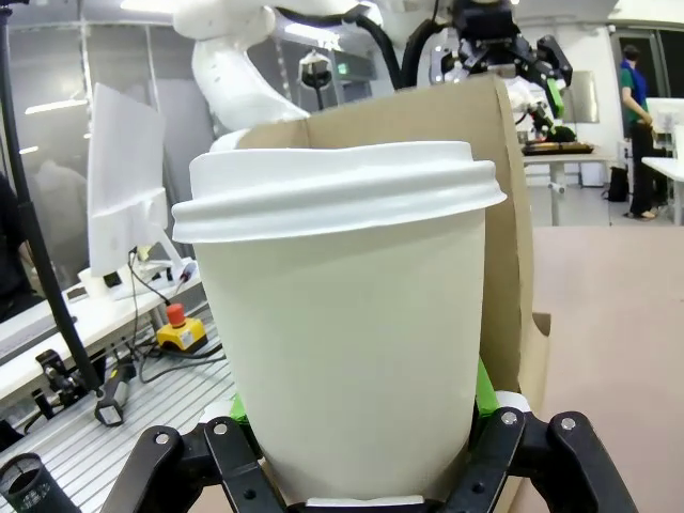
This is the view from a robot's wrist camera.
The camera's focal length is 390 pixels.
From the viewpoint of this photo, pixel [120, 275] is 3 ft away.
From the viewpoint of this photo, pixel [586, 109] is 14 ft away.
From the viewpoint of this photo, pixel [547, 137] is 6 ft away.
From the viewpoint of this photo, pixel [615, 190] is 13 ft away.
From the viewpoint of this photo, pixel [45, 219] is 7 ft away.
